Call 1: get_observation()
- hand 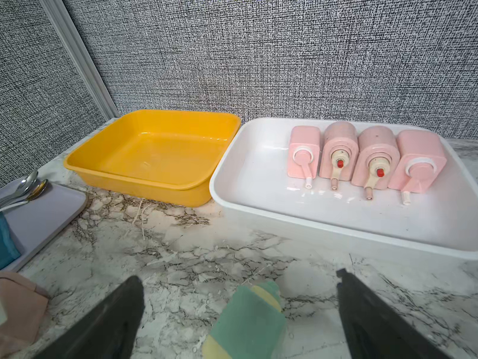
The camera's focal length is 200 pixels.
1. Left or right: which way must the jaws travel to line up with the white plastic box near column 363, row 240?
Right
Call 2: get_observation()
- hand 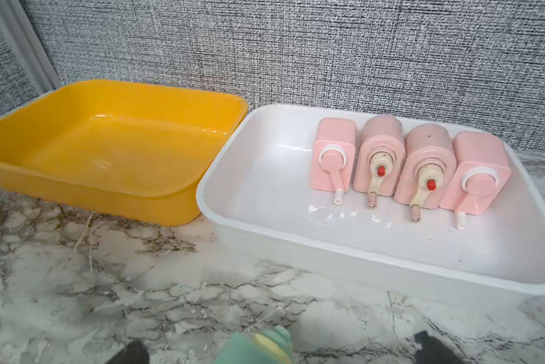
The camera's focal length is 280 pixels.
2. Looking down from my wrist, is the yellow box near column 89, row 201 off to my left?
Yep
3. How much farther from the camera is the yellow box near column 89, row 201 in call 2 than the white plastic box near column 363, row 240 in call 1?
101 mm
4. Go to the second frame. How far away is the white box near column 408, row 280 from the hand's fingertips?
204 mm
